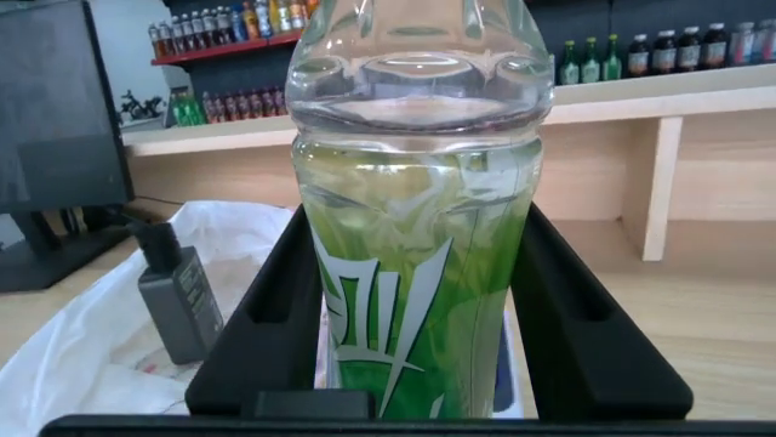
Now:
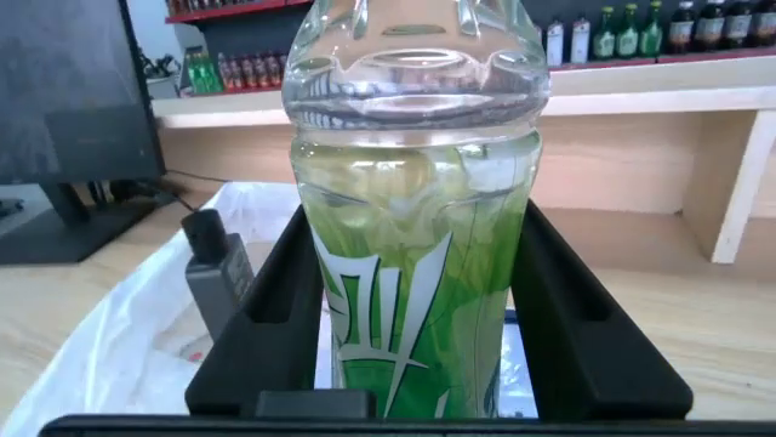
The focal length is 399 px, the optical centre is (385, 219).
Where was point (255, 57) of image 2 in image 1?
[238, 95]
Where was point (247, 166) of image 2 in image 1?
[218, 192]
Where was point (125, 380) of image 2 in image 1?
[74, 389]
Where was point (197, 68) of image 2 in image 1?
[182, 107]
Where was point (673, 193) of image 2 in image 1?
[611, 201]
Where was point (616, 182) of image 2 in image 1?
[559, 193]
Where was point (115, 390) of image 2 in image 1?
[62, 399]
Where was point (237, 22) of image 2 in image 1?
[219, 62]
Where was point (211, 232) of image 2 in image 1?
[164, 243]
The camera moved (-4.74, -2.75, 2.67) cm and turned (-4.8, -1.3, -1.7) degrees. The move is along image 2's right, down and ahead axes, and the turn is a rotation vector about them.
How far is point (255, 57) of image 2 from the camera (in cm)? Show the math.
Match in image 1: (238, 95)
Lens distortion: small
Corrected for the turn = (238, 95) rotated by (4.8, 1.3, 1.7) degrees = (248, 54)
Shift in x = 248 − 255 = -7 px, too small to triangulate
Depth by eye ≈ 190.2 cm
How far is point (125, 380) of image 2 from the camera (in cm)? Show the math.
Match in image 1: (74, 389)
Lens distortion: small
Corrected for the turn = (74, 389) rotated by (4.8, 1.3, 1.7) degrees = (93, 340)
Shift in y = 340 − 380 = -40 px
Pixels from centre = 340 − 219 = 121 px
Depth = (focal length × move down − pixels from centre × move ahead) / shift = (399 × (-2.75) − 121 × 2.67) / (-40) = (-1097.25 − 323.07) / (-40) = -1420.32 / (-40) = 35.5 cm
